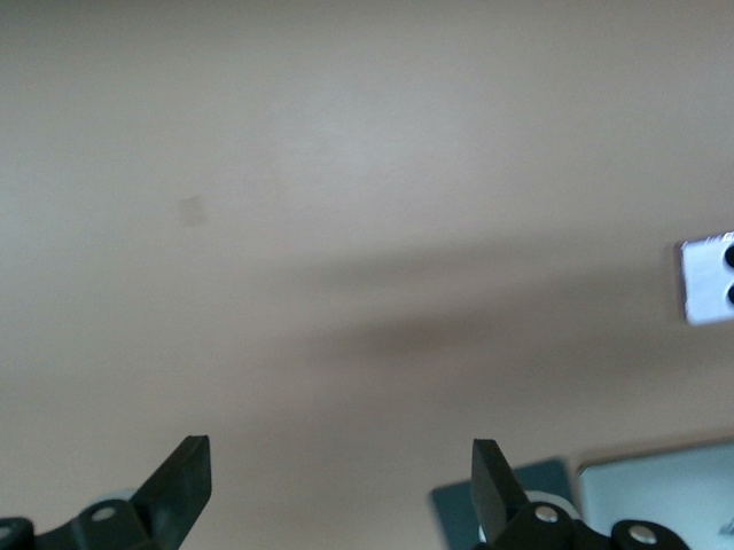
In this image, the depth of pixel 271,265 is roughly 19 in.
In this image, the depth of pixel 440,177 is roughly 18 in.
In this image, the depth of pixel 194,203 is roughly 18 in.
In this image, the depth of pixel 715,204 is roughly 18 in.
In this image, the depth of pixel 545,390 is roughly 19 in.
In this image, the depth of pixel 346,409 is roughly 20 in.
